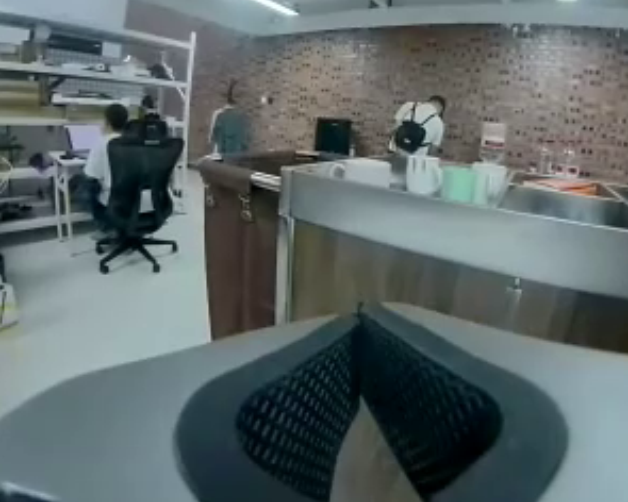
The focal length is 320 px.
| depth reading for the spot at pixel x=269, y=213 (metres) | 0.58 |
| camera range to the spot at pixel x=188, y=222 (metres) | 3.25 |
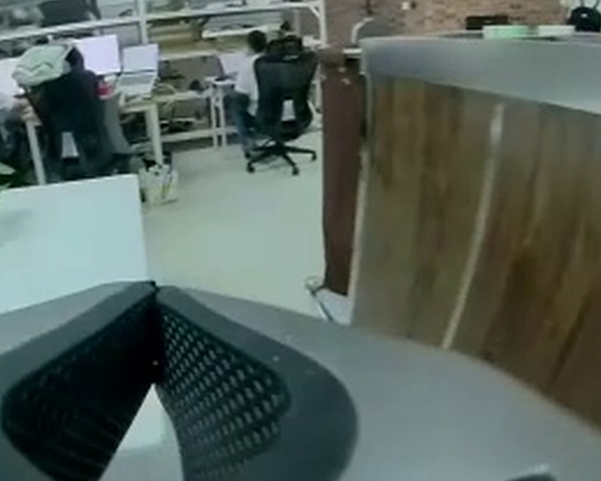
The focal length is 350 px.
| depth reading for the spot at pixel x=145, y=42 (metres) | 2.59 |
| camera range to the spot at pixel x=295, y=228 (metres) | 2.19 |
